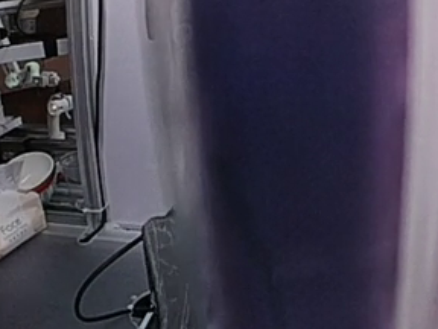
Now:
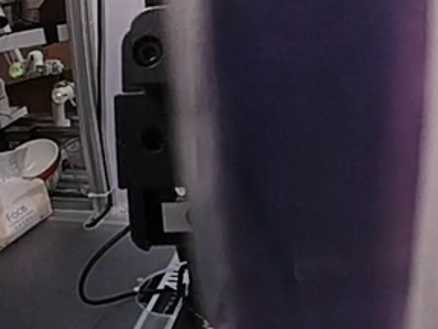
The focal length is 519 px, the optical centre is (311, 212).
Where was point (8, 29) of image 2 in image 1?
[7, 41]
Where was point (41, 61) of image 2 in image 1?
[38, 72]
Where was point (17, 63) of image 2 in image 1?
[14, 73]
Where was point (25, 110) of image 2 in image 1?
[19, 120]
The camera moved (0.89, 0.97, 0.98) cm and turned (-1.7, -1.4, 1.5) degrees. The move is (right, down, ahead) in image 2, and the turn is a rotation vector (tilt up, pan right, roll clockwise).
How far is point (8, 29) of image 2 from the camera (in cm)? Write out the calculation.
Same point in image 1: (7, 41)
Lens distortion: too large to triangulate
Depth ~ 72.8 cm
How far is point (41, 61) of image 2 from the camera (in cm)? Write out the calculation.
Same point in image 1: (38, 72)
Lens distortion: too large to triangulate
Depth ~ 114.9 cm
